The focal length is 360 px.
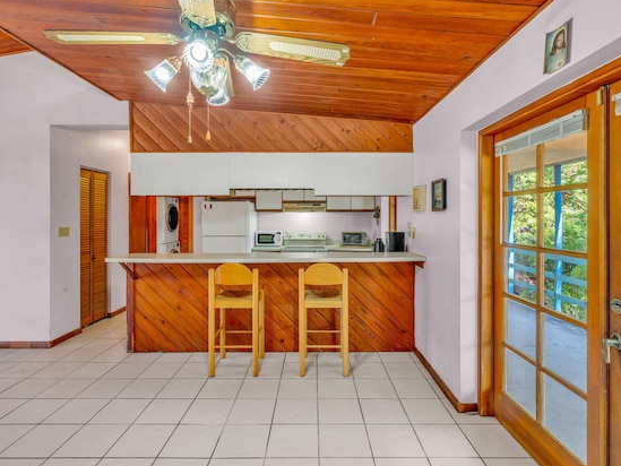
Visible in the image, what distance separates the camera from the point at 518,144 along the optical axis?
6.89 ft

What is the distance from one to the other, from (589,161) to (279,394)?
8.29 feet

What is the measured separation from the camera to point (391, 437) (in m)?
2.24

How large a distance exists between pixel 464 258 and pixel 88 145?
4.66 meters

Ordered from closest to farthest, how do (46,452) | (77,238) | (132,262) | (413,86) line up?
(46,452), (413,86), (132,262), (77,238)

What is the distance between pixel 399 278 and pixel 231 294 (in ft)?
5.70

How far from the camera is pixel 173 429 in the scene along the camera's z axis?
2.38m

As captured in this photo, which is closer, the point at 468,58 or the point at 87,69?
the point at 468,58

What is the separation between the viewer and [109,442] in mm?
2256

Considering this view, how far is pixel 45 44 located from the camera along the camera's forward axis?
269 cm

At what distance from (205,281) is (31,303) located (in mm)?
1949

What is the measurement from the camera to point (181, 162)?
3926 millimetres

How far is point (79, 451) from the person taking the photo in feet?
7.14

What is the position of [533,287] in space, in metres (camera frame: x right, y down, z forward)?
(1.30, 0.32, 2.04)

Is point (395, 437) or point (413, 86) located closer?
point (395, 437)

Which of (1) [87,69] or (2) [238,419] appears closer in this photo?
(2) [238,419]

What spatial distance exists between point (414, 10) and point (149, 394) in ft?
10.4

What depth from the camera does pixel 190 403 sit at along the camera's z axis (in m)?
2.72

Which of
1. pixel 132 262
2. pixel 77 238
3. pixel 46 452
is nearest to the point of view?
pixel 46 452

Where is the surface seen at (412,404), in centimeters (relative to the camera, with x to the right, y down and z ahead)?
(77, 128, 264)

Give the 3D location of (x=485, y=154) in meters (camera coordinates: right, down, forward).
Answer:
(1.23, -0.55, 2.45)

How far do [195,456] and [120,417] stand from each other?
771mm

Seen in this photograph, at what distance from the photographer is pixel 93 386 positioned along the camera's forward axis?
303 centimetres
